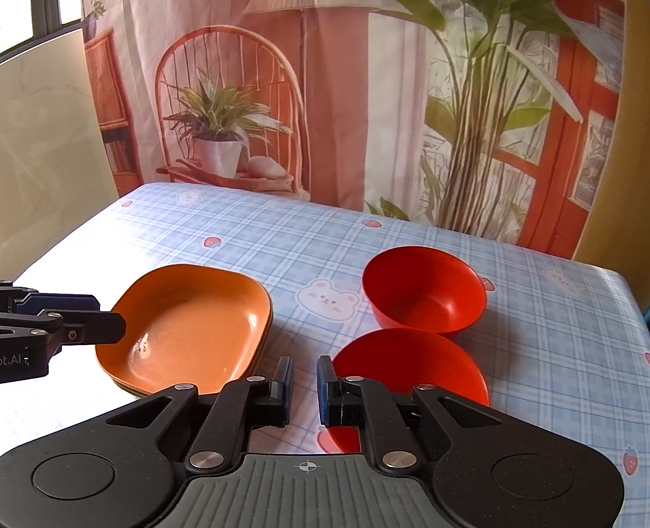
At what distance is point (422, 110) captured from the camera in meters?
0.448

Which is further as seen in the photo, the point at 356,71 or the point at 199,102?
the point at 199,102

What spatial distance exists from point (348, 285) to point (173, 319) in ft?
0.619

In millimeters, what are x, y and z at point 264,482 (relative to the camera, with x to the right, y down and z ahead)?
(-10, 38, 47)

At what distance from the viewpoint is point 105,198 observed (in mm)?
1013

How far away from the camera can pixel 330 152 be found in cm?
56.4

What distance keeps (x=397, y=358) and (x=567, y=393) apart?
0.184 meters

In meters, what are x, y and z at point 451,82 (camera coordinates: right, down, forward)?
(0.186, -0.266, 0.402)

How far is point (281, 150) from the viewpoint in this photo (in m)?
0.598

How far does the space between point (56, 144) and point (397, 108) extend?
1.083m

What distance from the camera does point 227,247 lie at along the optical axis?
418 mm

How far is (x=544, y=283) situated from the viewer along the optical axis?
36.0 centimetres

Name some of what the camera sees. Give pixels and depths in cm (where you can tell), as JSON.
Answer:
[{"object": "table", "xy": [538, 331], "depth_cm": 29.7}, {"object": "pale board", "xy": [34, 155]}]

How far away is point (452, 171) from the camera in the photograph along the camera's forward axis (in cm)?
48.0

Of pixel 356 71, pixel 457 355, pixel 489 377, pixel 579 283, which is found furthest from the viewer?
pixel 356 71

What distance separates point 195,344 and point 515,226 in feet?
1.590

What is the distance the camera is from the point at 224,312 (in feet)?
1.005

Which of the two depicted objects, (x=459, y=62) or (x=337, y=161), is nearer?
(x=459, y=62)
